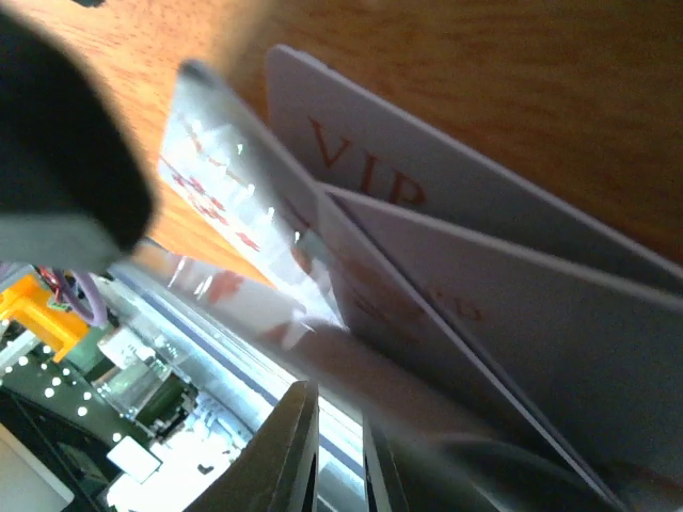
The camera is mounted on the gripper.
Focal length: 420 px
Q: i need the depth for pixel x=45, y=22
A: In camera coordinates, pixel x=45, y=22 has a depth of 80 millimeters.
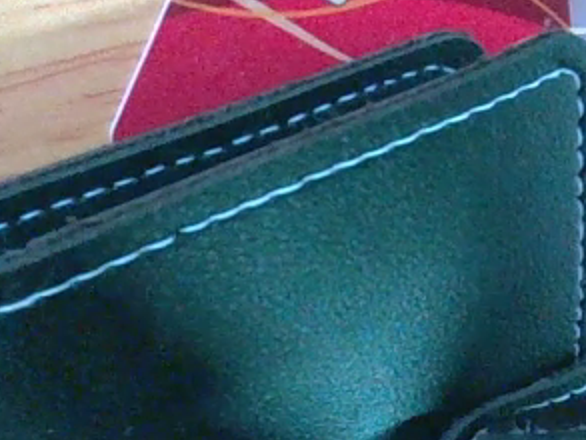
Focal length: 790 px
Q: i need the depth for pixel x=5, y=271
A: In camera coordinates, pixel x=5, y=271 has a depth of 62 millimeters.
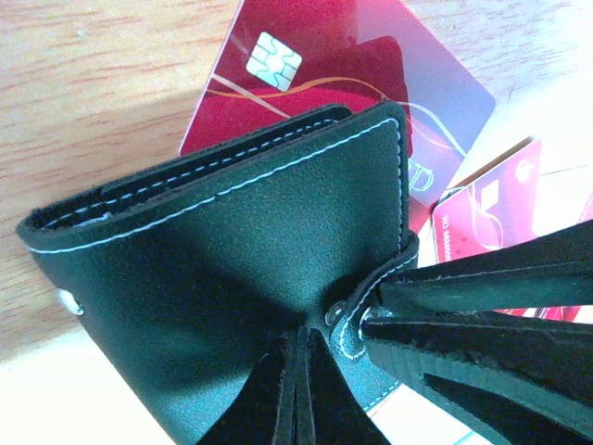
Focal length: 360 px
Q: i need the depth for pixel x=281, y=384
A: In camera coordinates, pixel x=281, y=384 has a depth of 65 millimeters.
